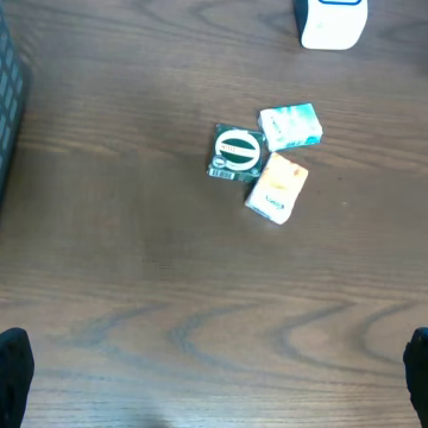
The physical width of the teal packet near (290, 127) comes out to 7.4 centimeters.
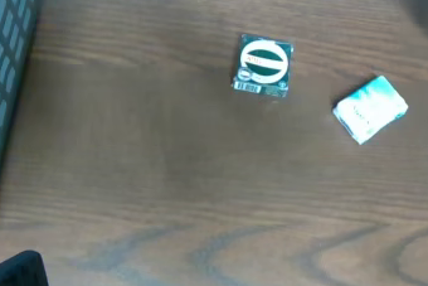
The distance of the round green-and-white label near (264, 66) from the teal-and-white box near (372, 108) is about 13.4 centimeters.
